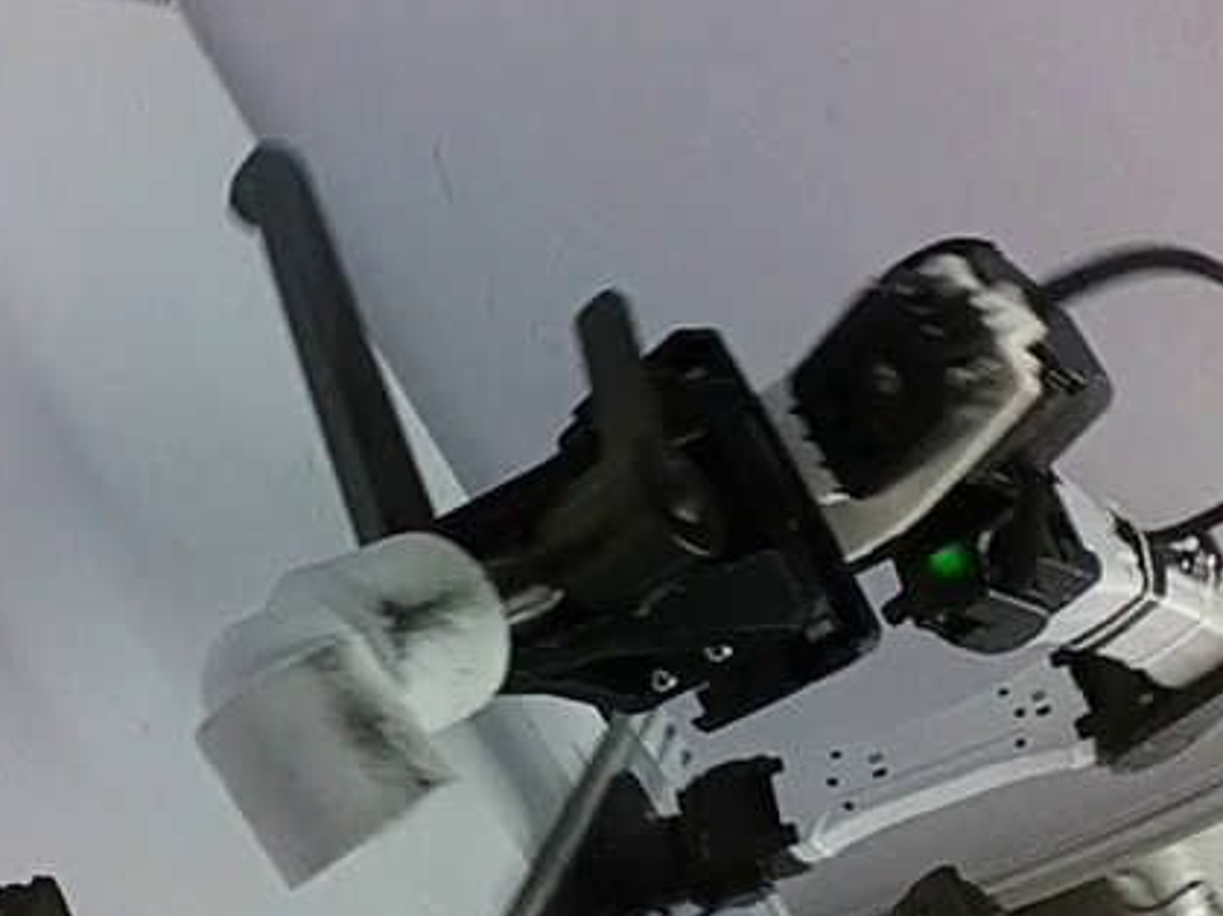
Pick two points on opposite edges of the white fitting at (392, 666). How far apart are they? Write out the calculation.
True span: about 6.0 cm
Edges: (220, 777), (498, 599)
Span in the image = sqrt((498 - 220)^2 + (777 - 599)^2) = 330 px
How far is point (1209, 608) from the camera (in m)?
0.412
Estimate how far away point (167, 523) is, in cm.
50.1
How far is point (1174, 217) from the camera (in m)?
0.565
